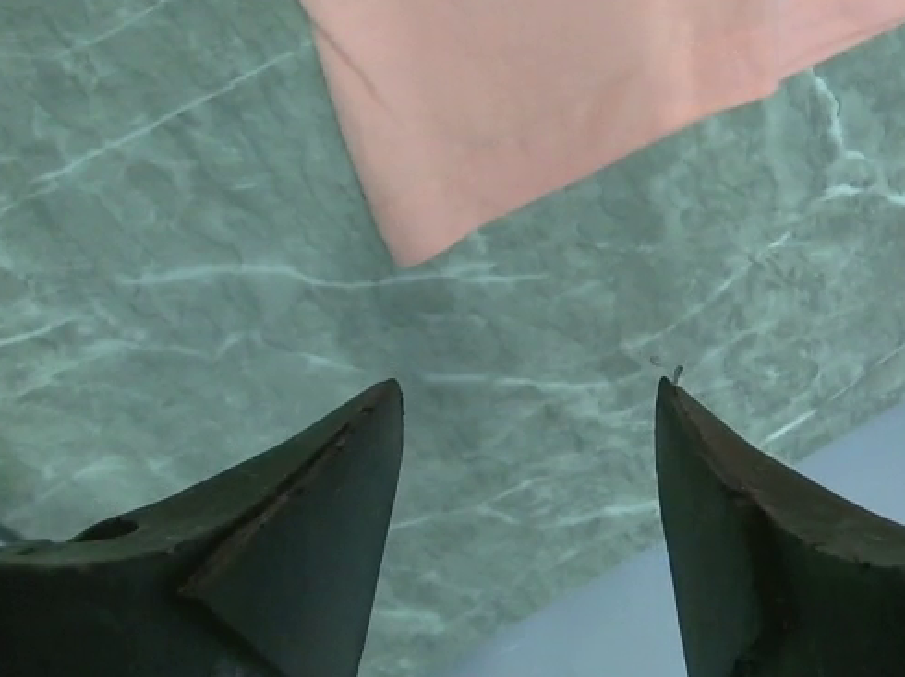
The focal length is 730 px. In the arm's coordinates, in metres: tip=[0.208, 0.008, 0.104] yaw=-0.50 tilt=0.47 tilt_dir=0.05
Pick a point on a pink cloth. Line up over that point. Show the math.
Pink cloth: pixel (523, 26)
Where the gripper would land: (413, 197)
Error right in the image ≈ 0.038 m
Error up in the image ≈ 0.046 m
Image right, in the arm's axes = (cos(yaw), sin(yaw)) = (cos(-0.50), sin(-0.50)) = (0.878, -0.479)
Image up, in the arm's axes = (-sin(yaw), cos(yaw)) = (0.479, 0.878)
Move = error right × image right + error up × image up = 0.038 × (0.878, -0.479) + 0.046 × (0.479, 0.878) = (0.055, 0.022) m
New position = tip + move = (0.208, 0.008) + (0.055, 0.022) = (0.263, 0.030) m
Length of the move = √(0.055² + 0.022²) = 0.059 m
Lined up before the move (within 0.02 m)? 0.059 ≥ 0.02, so no
